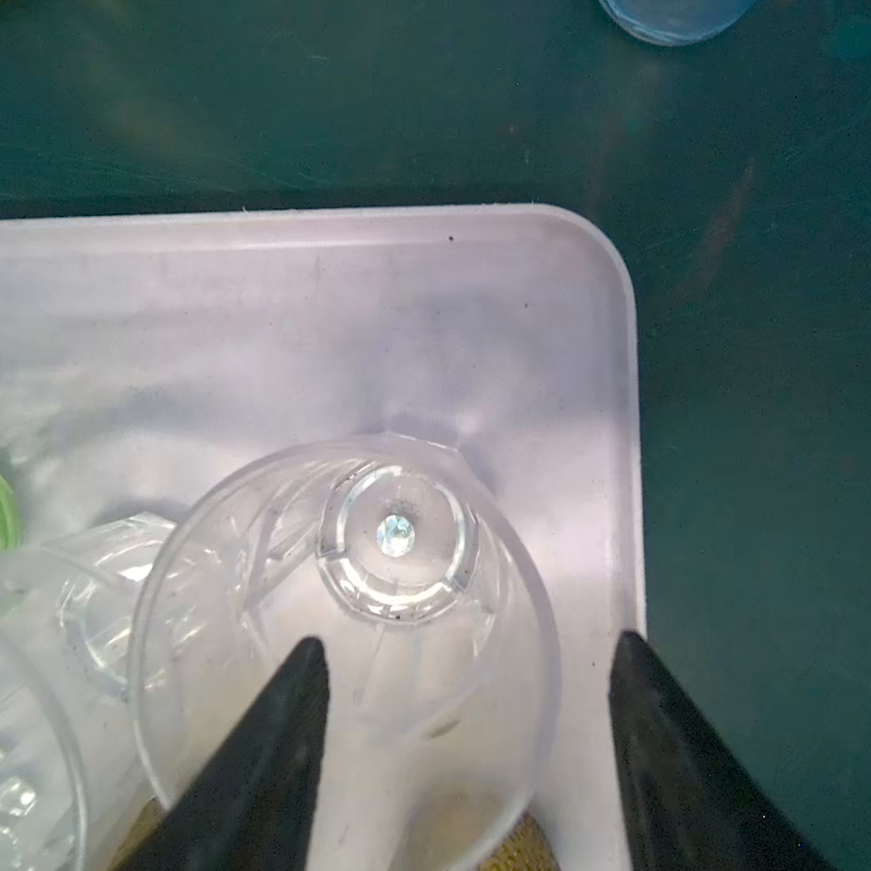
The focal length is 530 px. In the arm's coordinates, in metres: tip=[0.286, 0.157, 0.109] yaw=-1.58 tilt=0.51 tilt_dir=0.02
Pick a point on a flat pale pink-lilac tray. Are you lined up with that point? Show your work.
Flat pale pink-lilac tray: pixel (192, 292)
Spot straight below the gripper: (462, 542)
Offset right in the picture: about -0.099 m
Offset up in the picture: about 0.083 m
Picture right, in the arm's axes = (cos(yaw), sin(yaw)) = (cos(-1.58), sin(-1.58)) = (-0.009, -1.000)
Picture up, in the arm's axes = (-sin(yaw), cos(yaw)) = (1.000, -0.009)
Move = offset right * picture right + offset up * picture up = -0.099 * (-0.009, -1.000) + 0.083 * (1.000, -0.009) = (0.084, 0.098) m
New position = tip + move = (0.286, 0.157) + (0.084, 0.098) = (0.370, 0.255) m
Length of the move = sqrt(0.084^2 + 0.098^2) = 0.129 m
Lined up (within 0.02 m)? 0.129 >= 0.02, so no
